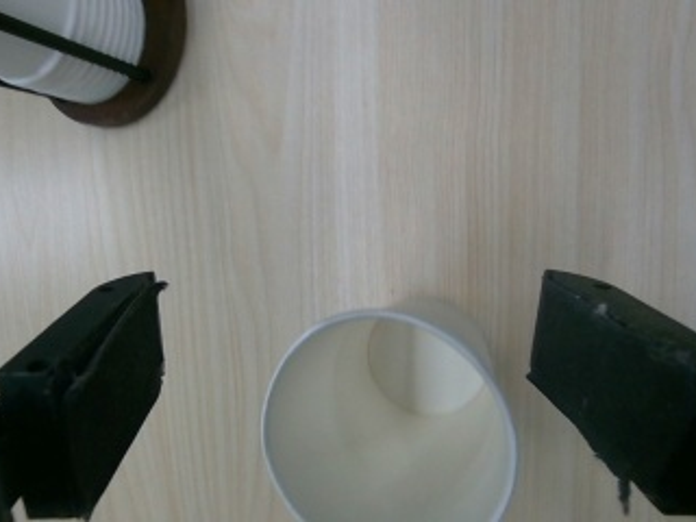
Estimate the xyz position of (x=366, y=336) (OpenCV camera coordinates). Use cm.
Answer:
(0.8, 3.5, 22.5)

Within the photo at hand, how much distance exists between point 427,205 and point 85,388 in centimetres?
17.2

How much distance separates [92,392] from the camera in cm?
6.6

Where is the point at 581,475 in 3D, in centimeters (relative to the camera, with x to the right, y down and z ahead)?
(9.8, 9.1, 20.6)

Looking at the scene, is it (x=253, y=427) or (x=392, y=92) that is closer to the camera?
(x=392, y=92)

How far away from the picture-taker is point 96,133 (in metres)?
0.270

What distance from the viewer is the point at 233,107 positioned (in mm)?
240

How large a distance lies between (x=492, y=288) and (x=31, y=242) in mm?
287

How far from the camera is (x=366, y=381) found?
22.3 cm

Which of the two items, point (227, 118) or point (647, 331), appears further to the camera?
point (227, 118)

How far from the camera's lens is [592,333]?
0.261ft

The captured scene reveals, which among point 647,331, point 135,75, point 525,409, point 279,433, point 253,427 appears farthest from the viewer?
point 253,427

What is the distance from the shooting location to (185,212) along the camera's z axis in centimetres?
25.5

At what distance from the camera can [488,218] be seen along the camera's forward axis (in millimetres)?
207

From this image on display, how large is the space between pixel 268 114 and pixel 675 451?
212 millimetres

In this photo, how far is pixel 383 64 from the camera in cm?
21.4

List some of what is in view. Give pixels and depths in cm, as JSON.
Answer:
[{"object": "single white paper cup", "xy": [392, 420], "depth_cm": 21.7}]

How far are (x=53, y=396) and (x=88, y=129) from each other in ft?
0.861
